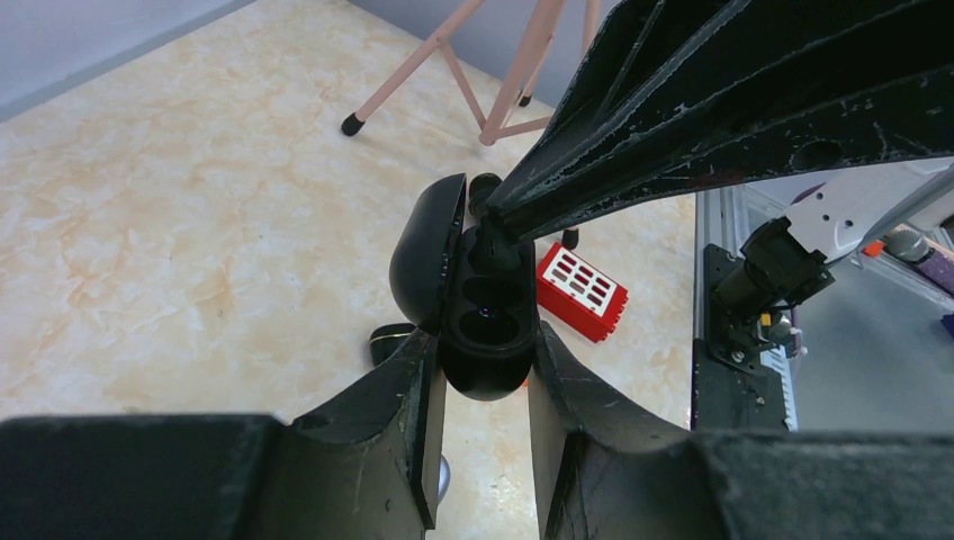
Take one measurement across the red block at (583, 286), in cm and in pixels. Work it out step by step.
True span ≈ 6.8 cm
Endpoints: (561, 318), (596, 268)
Span in pixels = √((596 - 561)² + (318 - 268)²) = 61 px
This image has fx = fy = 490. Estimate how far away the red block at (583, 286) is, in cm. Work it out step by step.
Distance from the camera = focal length × true span / span in pixels = 490 × 6.8 / 61 = 54.6 cm
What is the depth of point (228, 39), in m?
0.604
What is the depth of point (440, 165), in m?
0.598
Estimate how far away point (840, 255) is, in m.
0.467
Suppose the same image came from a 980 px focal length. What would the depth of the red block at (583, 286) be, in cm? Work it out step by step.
Distance from the camera = focal length × true span / span in pixels = 980 × 6.8 / 61 = 109.2 cm
